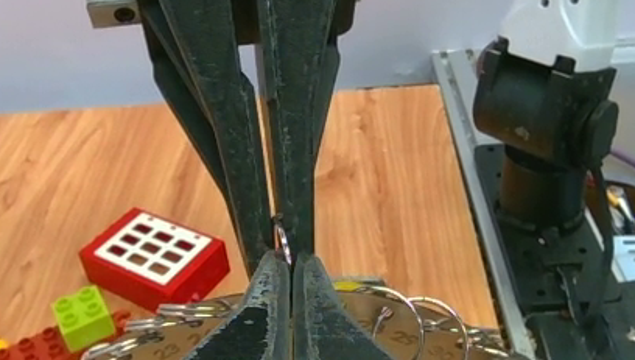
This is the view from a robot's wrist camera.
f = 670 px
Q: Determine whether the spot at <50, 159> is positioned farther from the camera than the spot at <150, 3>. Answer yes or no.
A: Yes
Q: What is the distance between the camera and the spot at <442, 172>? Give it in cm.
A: 61.0 cm
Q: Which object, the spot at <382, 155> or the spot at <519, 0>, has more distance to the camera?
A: The spot at <382, 155>
